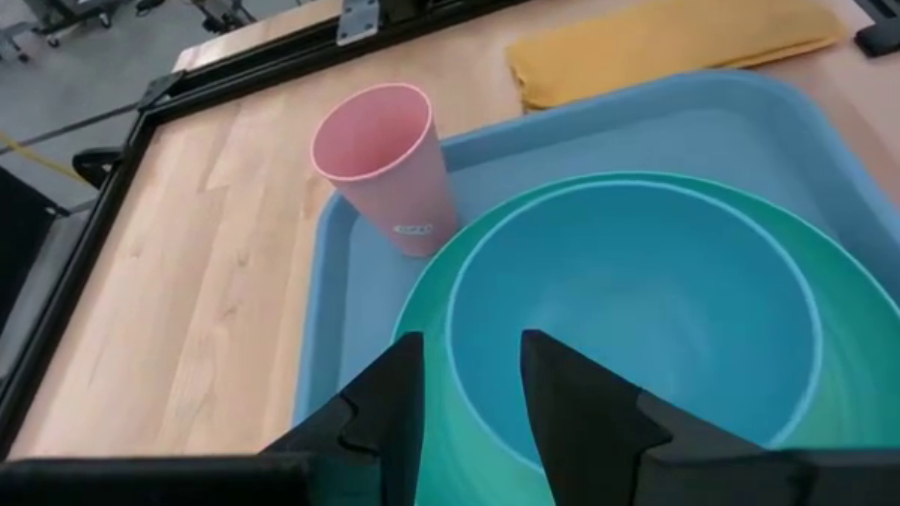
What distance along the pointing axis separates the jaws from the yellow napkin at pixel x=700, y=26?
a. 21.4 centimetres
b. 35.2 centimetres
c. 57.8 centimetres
b. 35.2 centimetres
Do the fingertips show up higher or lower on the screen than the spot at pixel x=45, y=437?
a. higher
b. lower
a. higher
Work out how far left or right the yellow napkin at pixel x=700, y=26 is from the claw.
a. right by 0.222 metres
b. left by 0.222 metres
a. right by 0.222 metres
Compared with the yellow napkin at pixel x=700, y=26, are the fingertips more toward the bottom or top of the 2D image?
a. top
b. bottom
b. bottom
